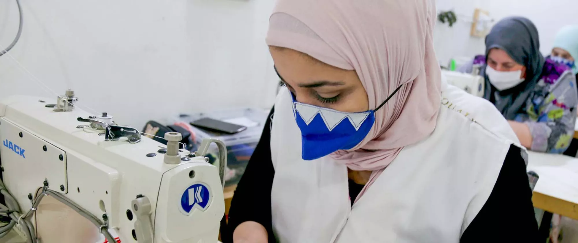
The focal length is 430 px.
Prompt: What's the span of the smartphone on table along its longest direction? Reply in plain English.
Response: Probably 0.16 m.

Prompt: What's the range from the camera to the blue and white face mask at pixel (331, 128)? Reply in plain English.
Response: Roughly 0.67 m from the viewpoint.

